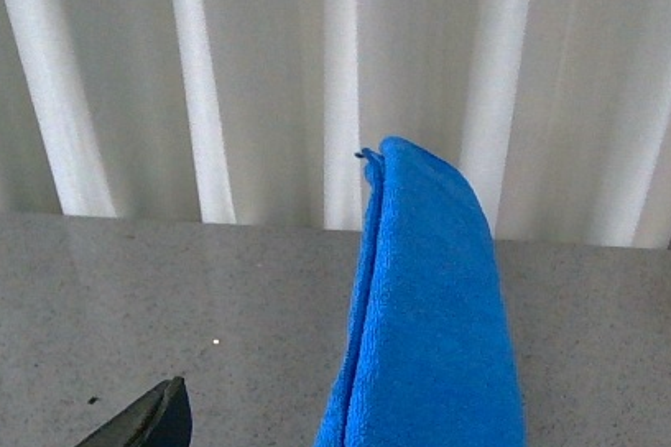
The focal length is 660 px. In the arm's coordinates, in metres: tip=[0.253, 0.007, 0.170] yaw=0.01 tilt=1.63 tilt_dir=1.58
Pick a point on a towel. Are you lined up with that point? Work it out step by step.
Towel: at (431, 359)
Spot straight below the gripper: below the picture
Offset right in the picture ≈ 0.016 m
Offset up in the picture ≈ 0.191 m
Picture right, in the arm's axes = (cos(yaw), sin(yaw)) = (cos(0.01), sin(0.01)) = (1.000, 0.010)
Picture up, in the arm's axes = (-sin(yaw), cos(yaw)) = (-0.010, 1.000)
Move = offset right × picture right + offset up × picture up = 0.016 × (1.000, 0.010) + 0.191 × (-0.010, 1.000) = (0.014, 0.191) m
New position = tip + move = (0.253, 0.007) + (0.014, 0.191) = (0.267, 0.198) m
Distance to move = √(0.014² + 0.191²) = 0.192 m
Lined up (within 0.02 m)? 0.192 ≥ 0.02, so no
